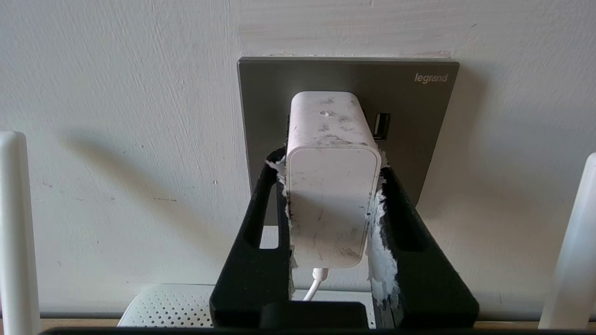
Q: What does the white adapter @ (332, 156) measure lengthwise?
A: 7.2 cm
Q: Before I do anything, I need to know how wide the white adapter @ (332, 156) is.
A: 3.0 cm
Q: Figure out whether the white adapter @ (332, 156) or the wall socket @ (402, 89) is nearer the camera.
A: the white adapter
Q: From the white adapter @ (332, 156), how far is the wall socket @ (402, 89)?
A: 5.6 cm
